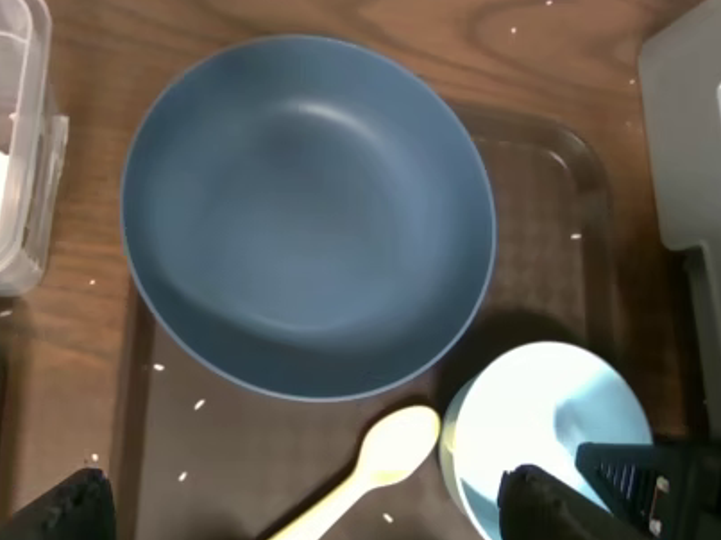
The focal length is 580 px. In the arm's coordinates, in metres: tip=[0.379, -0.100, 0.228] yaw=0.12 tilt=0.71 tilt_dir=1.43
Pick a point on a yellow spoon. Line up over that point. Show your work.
Yellow spoon: at (399, 440)
Where the gripper would land: (206, 448)
Error right in the picture ≈ 0.108 m
Error up in the picture ≈ 0.005 m
Picture right, in the arm's axes = (cos(yaw), sin(yaw)) = (cos(0.12), sin(0.12)) = (0.993, 0.120)
Picture up, in the arm's axes = (-sin(yaw), cos(yaw)) = (-0.120, 0.993)
Move = error right * picture right + error up * picture up = 0.108 * (0.993, 0.120) + 0.005 * (-0.120, 0.993) = (0.107, 0.018) m
Goal = tip + move = (0.379, -0.100) + (0.107, 0.018) = (0.486, -0.082) m
Distance to move = sqrt(0.107^2 + 0.018^2) = 0.109 m
Lined up before the move (within 0.02 m)? 0.109 >= 0.02, so no
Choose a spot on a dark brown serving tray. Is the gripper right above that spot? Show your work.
Dark brown serving tray: at (229, 460)
Where the gripper would land: (206, 448)
Error right in the picture ≈ 0.013 m
Error up in the picture ≈ -0.007 m
Picture right, in the arm's axes = (cos(yaw), sin(yaw)) = (cos(0.12), sin(0.12)) = (0.993, 0.120)
Picture up, in the arm's axes = (-sin(yaw), cos(yaw)) = (-0.120, 0.993)
Move = error right * picture right + error up * picture up = 0.013 * (0.993, 0.120) + (-0.007) * (-0.120, 0.993) = (0.014, -0.005) m
Goal = tip + move = (0.379, -0.100) + (0.014, -0.005) = (0.393, -0.105) m
Distance to move = sqrt(0.014^2 + (-0.005)^2) = 0.015 m
Lined up (within 0.02 m)? 0.015 < 0.02, so yes
